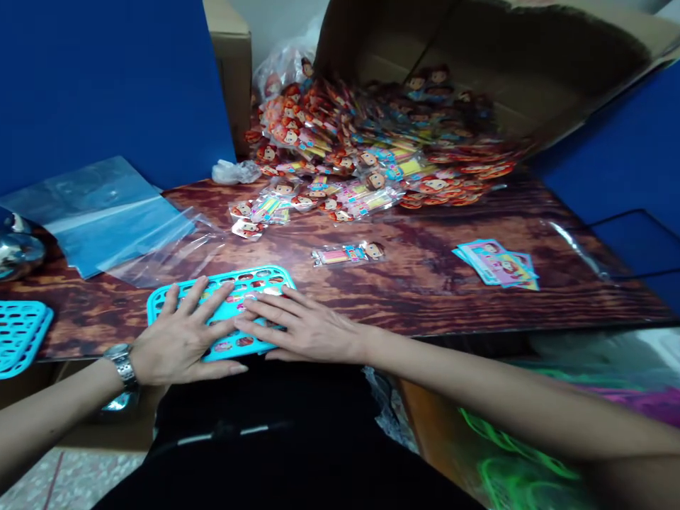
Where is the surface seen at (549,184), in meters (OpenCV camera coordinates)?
(0.470, -0.222, 0.708)

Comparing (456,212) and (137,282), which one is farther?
(456,212)

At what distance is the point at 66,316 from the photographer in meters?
0.27

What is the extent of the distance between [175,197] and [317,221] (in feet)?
1.17

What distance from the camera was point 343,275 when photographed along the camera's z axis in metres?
0.45

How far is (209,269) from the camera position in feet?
1.25

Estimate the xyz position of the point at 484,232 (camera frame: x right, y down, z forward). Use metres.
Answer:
(0.289, -0.064, 0.592)

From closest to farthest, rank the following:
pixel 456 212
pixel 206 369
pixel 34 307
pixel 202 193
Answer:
pixel 206 369
pixel 34 307
pixel 202 193
pixel 456 212

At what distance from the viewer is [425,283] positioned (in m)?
0.48

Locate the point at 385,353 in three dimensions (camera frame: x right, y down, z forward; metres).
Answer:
(0.044, 0.139, 0.263)

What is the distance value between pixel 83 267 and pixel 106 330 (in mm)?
171

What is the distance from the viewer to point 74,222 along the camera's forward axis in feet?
1.07

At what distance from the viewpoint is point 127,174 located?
0.35m

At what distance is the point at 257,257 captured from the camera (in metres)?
0.42

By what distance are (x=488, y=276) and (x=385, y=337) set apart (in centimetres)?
33.3

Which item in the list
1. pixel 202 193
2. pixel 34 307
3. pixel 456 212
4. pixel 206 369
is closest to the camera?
pixel 206 369

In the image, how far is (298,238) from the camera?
1.552 ft

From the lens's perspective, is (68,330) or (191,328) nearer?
(191,328)

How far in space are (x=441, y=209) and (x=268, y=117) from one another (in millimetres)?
477

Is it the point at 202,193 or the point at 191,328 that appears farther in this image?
the point at 202,193

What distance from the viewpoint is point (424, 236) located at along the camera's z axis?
21.62 inches

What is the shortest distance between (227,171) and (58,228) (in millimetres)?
400

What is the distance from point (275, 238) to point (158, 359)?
0.33m
